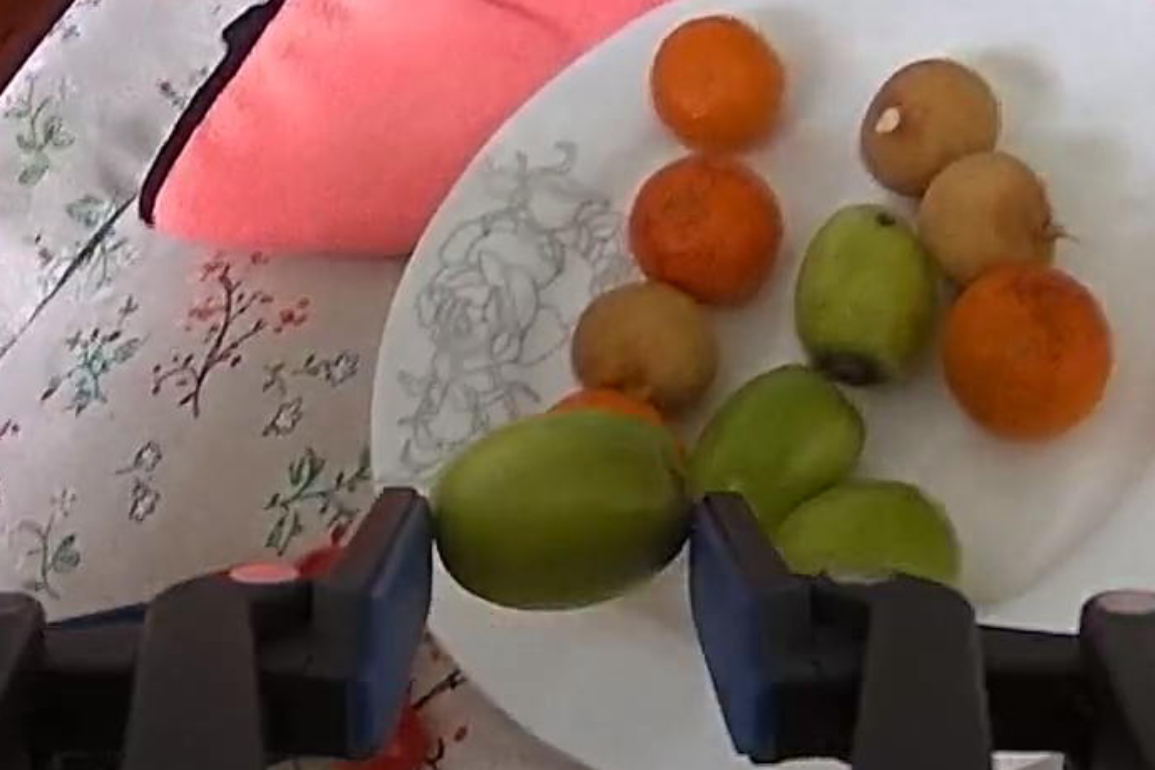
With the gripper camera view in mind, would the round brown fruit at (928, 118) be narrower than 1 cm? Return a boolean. false
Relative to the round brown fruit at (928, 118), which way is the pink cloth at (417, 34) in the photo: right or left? left
